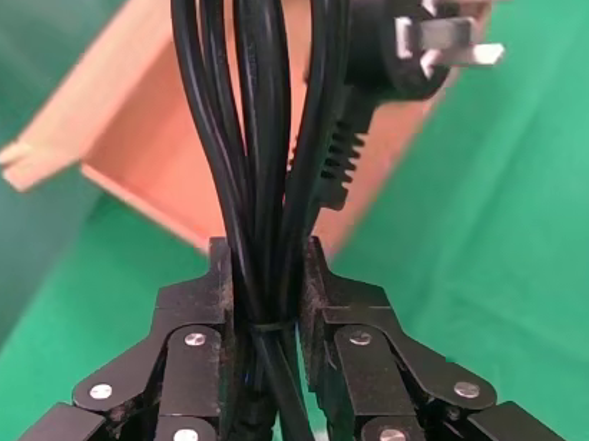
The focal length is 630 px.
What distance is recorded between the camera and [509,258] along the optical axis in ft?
1.37

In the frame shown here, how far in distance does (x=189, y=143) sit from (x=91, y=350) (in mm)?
175

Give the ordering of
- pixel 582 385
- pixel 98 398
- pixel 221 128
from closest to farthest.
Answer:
pixel 98 398 < pixel 221 128 < pixel 582 385

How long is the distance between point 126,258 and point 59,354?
0.290 ft

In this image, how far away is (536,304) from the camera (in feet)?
1.33

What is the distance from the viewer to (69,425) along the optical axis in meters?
0.09

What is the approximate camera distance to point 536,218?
1.391ft

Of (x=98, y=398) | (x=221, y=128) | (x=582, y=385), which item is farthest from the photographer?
(x=582, y=385)

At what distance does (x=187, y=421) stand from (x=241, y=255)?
57 mm

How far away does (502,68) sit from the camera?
46.3 centimetres

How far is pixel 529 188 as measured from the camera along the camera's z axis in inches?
16.98

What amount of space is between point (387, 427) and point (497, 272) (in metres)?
0.34

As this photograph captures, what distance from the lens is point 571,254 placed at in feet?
1.35

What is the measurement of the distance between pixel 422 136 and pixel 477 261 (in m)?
0.10

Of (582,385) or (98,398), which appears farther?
(582,385)

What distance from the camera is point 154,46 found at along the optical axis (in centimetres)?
46.4

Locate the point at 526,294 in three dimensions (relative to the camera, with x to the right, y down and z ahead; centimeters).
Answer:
(14.5, 4.7, 40.8)

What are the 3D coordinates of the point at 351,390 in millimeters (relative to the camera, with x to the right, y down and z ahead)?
(9, 29, 105)

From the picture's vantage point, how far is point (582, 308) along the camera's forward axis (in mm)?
401

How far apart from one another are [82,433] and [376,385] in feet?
0.16

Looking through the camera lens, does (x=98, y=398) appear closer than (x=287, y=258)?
Yes

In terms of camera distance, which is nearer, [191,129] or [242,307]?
[242,307]

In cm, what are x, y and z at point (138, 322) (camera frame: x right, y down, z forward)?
(-11.5, 7.5, 44.5)
